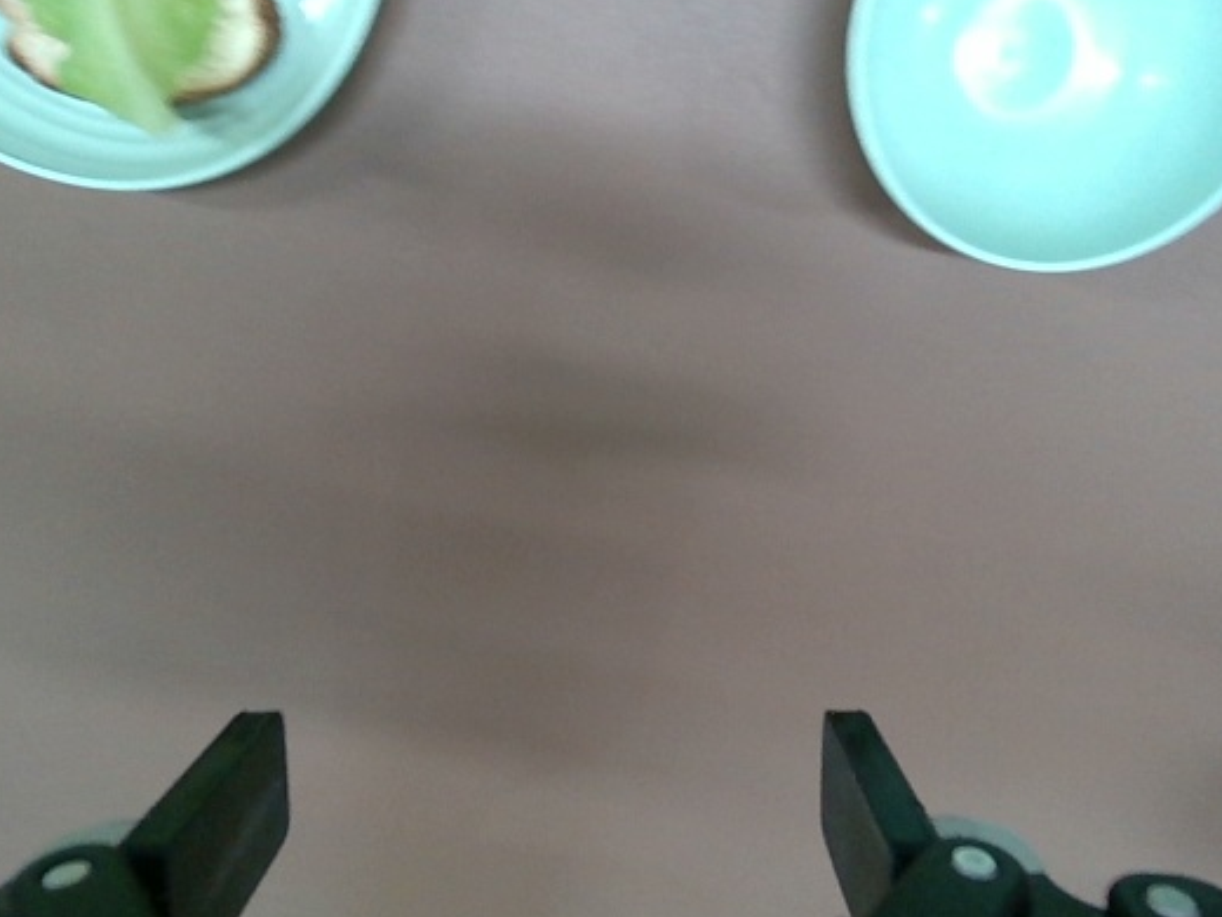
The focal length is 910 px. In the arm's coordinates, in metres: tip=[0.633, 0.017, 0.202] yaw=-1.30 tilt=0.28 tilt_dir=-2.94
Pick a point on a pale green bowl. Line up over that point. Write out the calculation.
Pale green bowl: at (1084, 41)
Spot straight below the gripper: (595, 354)
Offset right in the picture: about 0.168 m
Offset up in the picture: about 0.113 m
Picture right, in the arm's axes = (cos(yaw), sin(yaw)) = (cos(-1.30), sin(-1.30)) = (0.267, -0.964)
Picture up, in the arm's axes = (-sin(yaw), cos(yaw)) = (0.964, 0.267)
Move = offset right * picture right + offset up * picture up = 0.168 * (0.267, -0.964) + 0.113 * (0.964, 0.267) = (0.154, -0.132) m
New position = tip + move = (0.633, 0.017) + (0.154, -0.132) = (0.787, -0.115) m
Distance to move = sqrt(0.154^2 + (-0.132)^2) = 0.203 m
Lined up already (within 0.02 m)? 0.203 >= 0.02, so no
